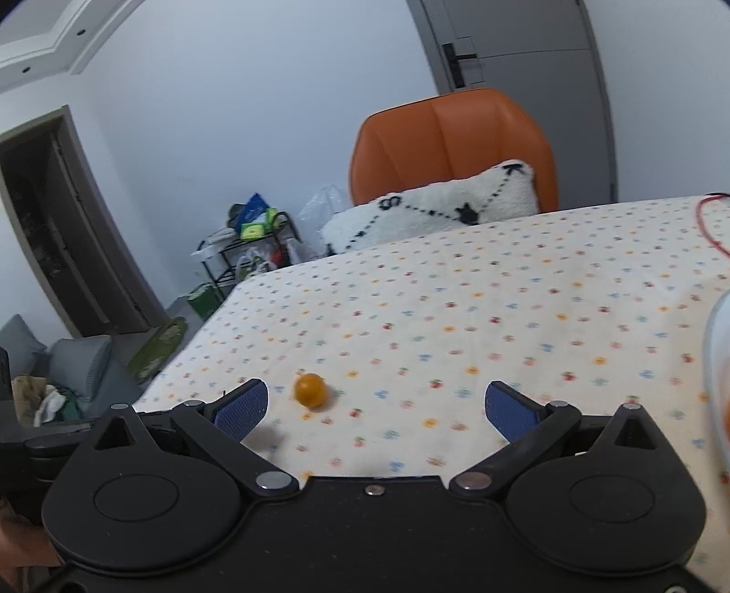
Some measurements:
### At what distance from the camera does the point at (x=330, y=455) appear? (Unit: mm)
I'd estimate 193 mm.

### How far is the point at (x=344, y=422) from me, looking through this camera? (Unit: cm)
It's 21 cm away.

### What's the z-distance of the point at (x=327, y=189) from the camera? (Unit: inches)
It's about 64 in away.

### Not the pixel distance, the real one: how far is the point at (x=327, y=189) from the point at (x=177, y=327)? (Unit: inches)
About 63 in apart.

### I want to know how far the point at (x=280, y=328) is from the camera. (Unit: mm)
Looks like 340 mm.

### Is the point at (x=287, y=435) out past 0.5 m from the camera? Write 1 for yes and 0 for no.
0

